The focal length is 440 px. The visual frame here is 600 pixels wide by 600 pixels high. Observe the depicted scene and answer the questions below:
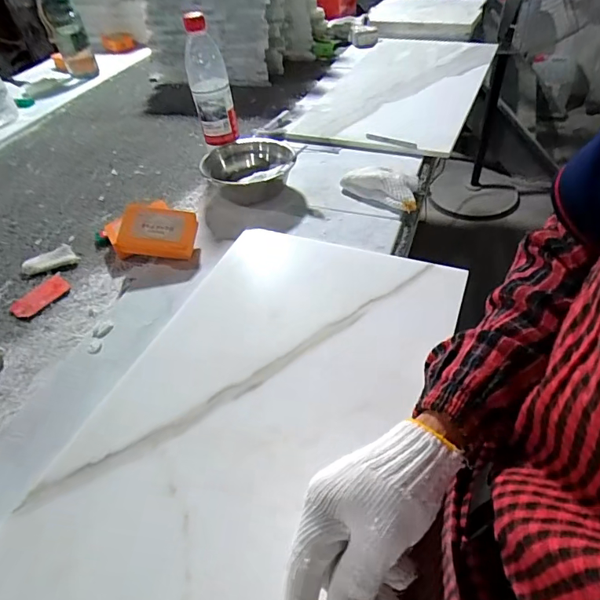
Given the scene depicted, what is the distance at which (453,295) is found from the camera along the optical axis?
1.665 ft

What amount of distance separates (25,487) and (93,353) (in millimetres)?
156

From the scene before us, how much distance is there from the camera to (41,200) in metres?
0.80

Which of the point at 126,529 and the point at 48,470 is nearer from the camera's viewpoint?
the point at 126,529

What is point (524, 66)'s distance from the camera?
7.639ft

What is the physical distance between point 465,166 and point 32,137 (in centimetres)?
190.1

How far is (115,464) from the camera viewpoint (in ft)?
1.27

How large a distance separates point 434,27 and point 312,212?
90.1cm

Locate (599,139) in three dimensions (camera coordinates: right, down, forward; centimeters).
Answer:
(18.6, -9.9, 27.5)

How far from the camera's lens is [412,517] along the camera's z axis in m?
0.26

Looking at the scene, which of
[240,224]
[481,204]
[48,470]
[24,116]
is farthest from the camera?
[481,204]

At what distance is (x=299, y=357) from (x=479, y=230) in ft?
5.78

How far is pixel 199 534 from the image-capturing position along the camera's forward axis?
340mm

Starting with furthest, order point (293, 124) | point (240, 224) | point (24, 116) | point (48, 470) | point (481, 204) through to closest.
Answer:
1. point (481, 204)
2. point (24, 116)
3. point (293, 124)
4. point (240, 224)
5. point (48, 470)

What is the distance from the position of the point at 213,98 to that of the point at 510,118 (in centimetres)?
171.0

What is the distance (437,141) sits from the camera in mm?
1169

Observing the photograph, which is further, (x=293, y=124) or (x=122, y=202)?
(x=293, y=124)

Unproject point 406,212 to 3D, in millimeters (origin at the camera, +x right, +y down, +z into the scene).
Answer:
(156, -127, 649)

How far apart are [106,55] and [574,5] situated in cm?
211.3

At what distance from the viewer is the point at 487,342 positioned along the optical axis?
1.008 feet

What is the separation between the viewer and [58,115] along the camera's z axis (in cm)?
109.8

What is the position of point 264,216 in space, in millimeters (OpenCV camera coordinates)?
(-53, -125, 674)

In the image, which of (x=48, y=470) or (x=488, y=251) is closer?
(x=48, y=470)
